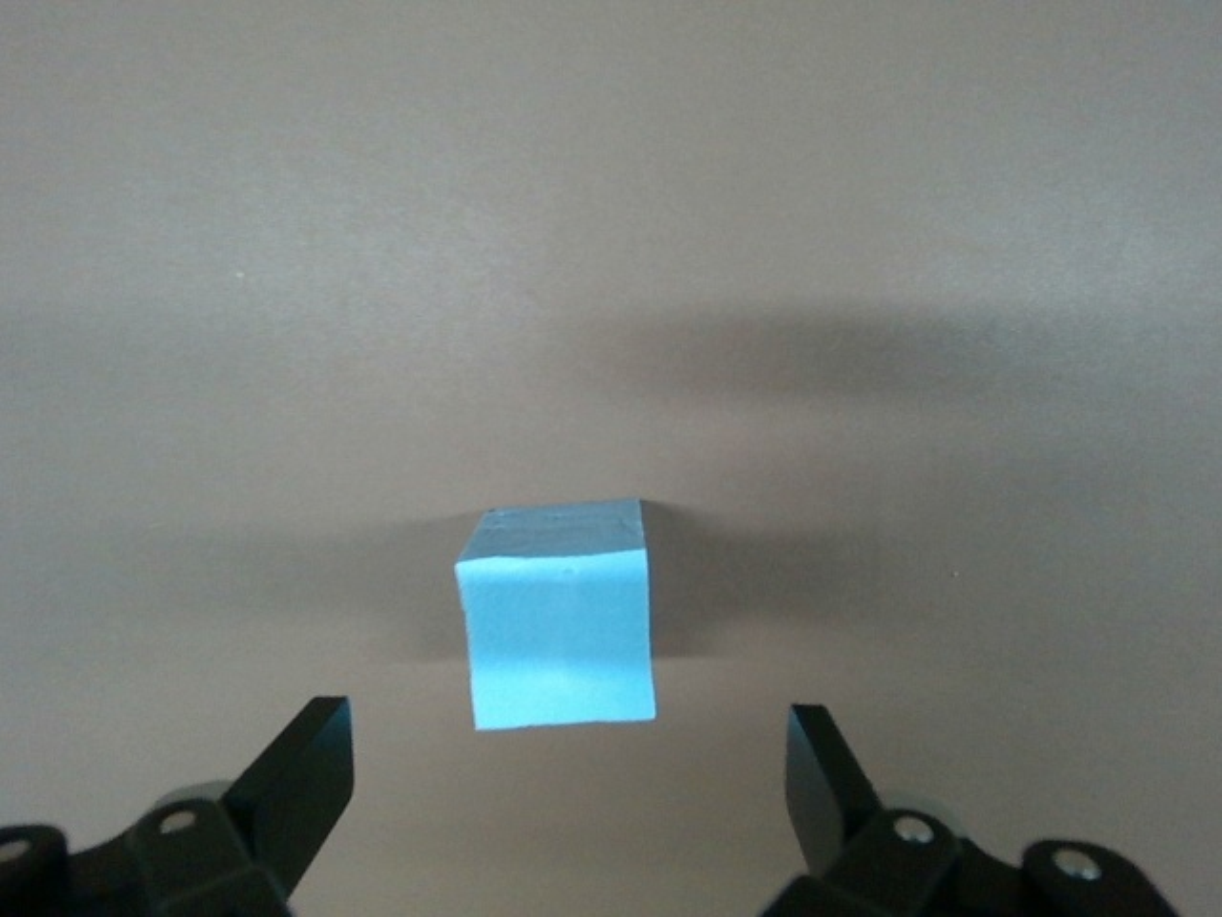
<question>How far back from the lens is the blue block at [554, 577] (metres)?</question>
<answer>0.232 metres.</answer>
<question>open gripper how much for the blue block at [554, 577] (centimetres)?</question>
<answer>About 5.7 centimetres across.</answer>
